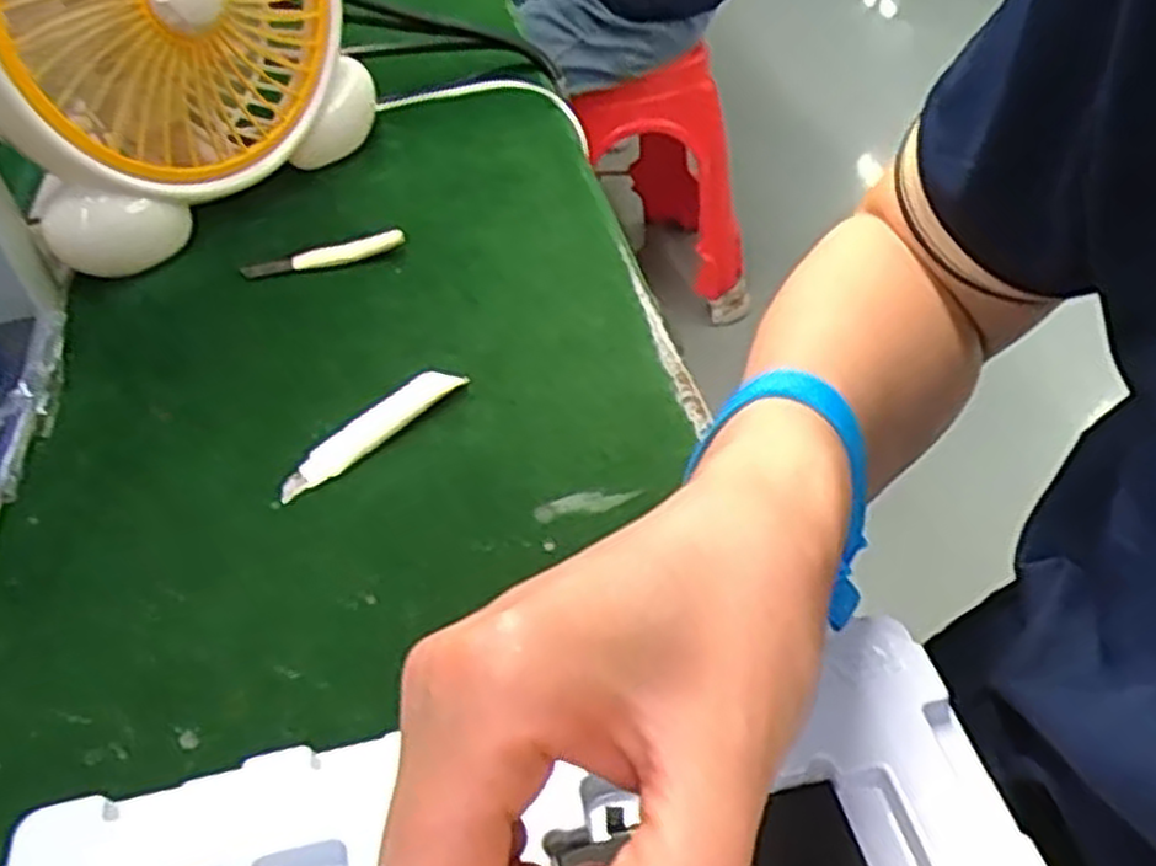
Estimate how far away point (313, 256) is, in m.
0.53
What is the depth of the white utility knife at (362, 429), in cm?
42.4
